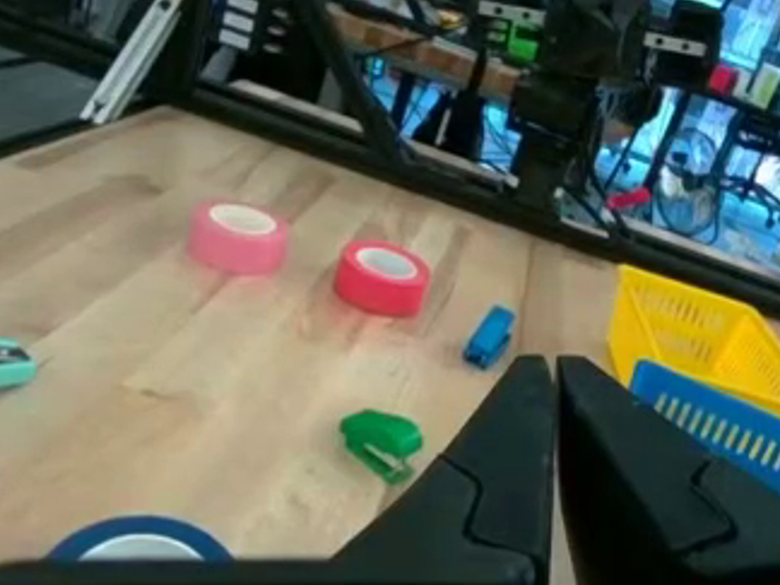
Input: Tell me the sideways offset of the blue tape roll near <157, 538> relative to the end effector.
Output: Left by 12.2 cm
Input: How far is it from the fingertips to the blue bin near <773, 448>?
Output: Approximately 35.7 cm
Input: Compute the distance along the gripper's forward axis from the finger tips to the blue tape roll near <157, 538>.
Output: Approximately 11.3 cm
Input: Which way in the onboard image, up or down, gets the tool pointing at the blue tape roll near <157, 538>?
Output: Down
Input: Find: distance between gripper tips and the pink tape roll near <239, 237>.
Output: Approximately 41.8 cm
